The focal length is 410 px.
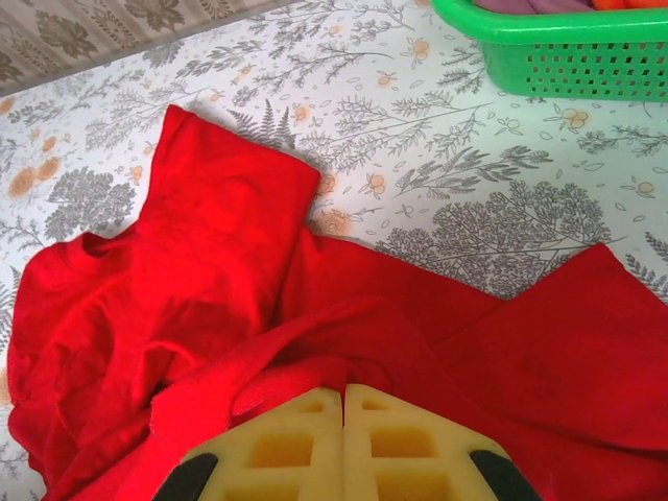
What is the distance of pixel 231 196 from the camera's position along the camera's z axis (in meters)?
0.332

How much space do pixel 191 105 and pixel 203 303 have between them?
22.7 cm

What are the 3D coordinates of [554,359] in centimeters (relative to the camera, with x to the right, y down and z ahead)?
(12.3, 6.2, 22.9)

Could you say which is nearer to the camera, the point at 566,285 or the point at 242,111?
the point at 566,285

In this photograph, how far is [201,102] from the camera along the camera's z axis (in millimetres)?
418

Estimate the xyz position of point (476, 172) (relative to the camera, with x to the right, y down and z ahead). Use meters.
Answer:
(0.100, -0.056, 0.293)

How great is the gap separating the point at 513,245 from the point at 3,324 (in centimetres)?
47.6

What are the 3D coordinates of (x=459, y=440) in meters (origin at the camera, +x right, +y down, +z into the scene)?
(0.020, 0.031, 0.066)

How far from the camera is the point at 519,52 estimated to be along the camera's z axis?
0.241 metres

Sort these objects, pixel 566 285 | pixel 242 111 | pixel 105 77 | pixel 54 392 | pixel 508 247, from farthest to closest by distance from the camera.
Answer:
1. pixel 105 77
2. pixel 242 111
3. pixel 54 392
4. pixel 508 247
5. pixel 566 285

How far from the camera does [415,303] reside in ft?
0.879

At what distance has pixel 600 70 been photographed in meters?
0.242

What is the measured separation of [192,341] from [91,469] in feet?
0.373

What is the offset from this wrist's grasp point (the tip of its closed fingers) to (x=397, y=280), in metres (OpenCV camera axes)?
(0.040, -0.015, 0.185)

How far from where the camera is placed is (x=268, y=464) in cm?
7.1

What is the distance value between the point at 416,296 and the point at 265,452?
209mm

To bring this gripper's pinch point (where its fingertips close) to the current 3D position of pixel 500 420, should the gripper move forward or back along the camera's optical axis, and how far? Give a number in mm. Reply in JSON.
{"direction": "forward", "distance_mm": 129}

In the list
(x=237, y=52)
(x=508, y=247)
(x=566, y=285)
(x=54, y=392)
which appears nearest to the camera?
(x=566, y=285)

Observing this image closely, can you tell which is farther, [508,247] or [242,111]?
[242,111]

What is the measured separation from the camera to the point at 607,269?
23.8 cm

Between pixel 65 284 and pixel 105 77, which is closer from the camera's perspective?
pixel 65 284

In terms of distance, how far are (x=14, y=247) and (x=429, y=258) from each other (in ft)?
1.460

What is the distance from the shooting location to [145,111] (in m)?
0.445

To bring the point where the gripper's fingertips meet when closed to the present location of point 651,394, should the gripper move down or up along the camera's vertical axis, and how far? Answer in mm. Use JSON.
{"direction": "down", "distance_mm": 39}

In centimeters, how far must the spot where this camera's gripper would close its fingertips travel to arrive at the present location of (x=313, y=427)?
2.2

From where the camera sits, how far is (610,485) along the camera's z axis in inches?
7.75

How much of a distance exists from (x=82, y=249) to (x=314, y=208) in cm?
19.7
